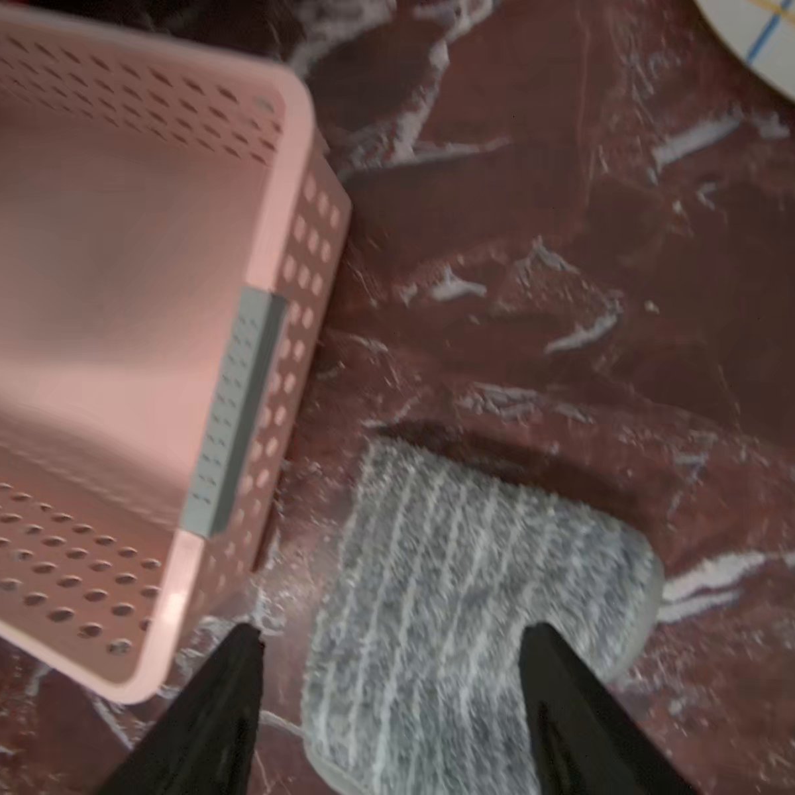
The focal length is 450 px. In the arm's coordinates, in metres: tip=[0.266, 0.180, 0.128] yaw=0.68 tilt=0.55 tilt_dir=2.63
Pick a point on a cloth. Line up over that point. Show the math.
Cloth: at (451, 551)
Where the gripper would land: (439, 535)
Error right in the picture ~ 0.005 m
Error up in the picture ~ -0.005 m
Picture right, in the arm's axes = (cos(yaw), sin(yaw)) = (cos(0.68), sin(0.68)) = (0.778, 0.629)
Picture up, in the arm's axes = (-sin(yaw), cos(yaw)) = (-0.629, 0.778)
Move = error right * picture right + error up * picture up = 0.005 * (0.778, 0.629) + (-0.005) * (-0.629, 0.778) = (0.007, -0.001) m
Goal = tip + move = (0.266, 0.180) + (0.007, -0.001) = (0.273, 0.179) m
Length of the move = sqrt(0.007**2 + (-0.001)**2) = 0.007 m
Already lined up (within 0.02 m)? 0.007 < 0.02, so yes
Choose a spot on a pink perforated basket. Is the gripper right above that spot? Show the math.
Pink perforated basket: at (110, 276)
Where the gripper would land: (439, 535)
Error right in the picture ~ -0.193 m
Error up in the picture ~ 0.118 m
Picture right, in the arm's axes = (cos(yaw), sin(yaw)) = (cos(0.68), sin(0.68)) = (0.778, 0.629)
Picture up, in the arm's axes = (-sin(yaw), cos(yaw)) = (-0.629, 0.778)
Move = error right * picture right + error up * picture up = -0.193 * (0.778, 0.629) + 0.118 * (-0.629, 0.778) = (-0.224, -0.030) m
Goal = tip + move = (0.266, 0.180) + (-0.224, -0.030) = (0.042, 0.150) m
Length of the move = sqrt((-0.224)**2 + (-0.030)**2) = 0.226 m
Lined up (within 0.02 m)? 0.226 >= 0.02, so no
